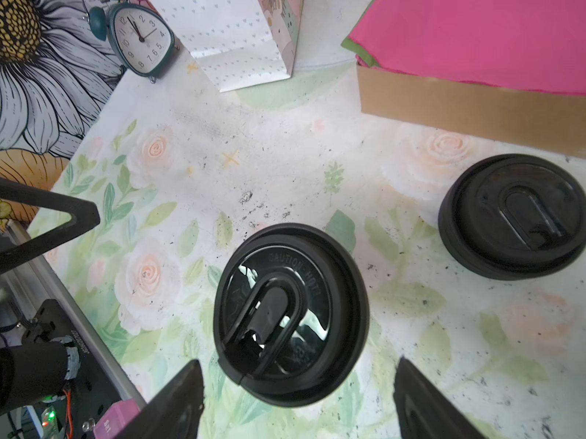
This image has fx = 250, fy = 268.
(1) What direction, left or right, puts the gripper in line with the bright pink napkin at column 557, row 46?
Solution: right
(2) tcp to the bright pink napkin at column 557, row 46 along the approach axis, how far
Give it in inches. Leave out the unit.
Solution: 6.5
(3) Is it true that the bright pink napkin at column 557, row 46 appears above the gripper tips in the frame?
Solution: yes
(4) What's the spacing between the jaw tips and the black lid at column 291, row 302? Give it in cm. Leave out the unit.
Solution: 3.4
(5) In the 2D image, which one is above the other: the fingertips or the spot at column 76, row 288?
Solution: the spot at column 76, row 288
